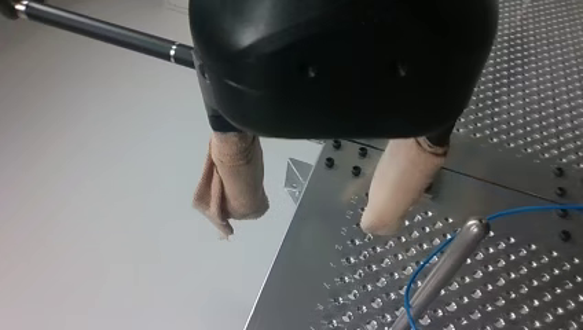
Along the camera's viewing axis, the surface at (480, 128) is 0.505 m out.
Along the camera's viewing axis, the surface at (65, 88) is 1.544 m out.
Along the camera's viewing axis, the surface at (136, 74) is 1.627 m out.
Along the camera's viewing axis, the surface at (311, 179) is 0.429 m out.
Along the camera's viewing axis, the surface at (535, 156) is 0.483 m out.
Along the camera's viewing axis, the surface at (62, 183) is 1.285 m out.
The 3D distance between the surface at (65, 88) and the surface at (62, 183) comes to 0.452 m.
